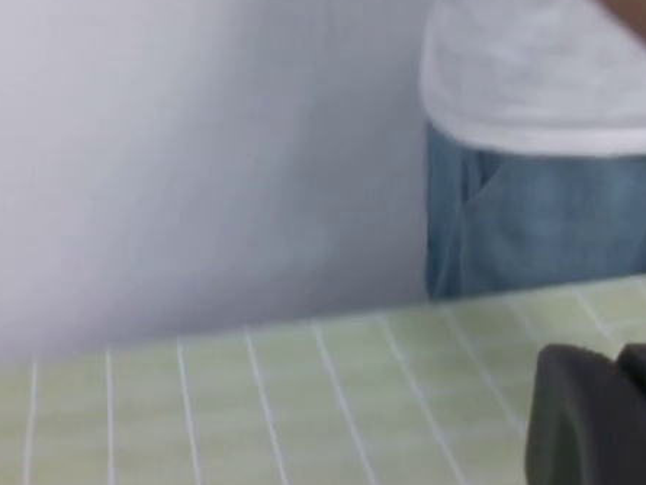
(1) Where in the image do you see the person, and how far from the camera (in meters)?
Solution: <561, 83>, 0.647 m
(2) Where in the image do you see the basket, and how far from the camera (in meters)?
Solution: Can't see any basket.
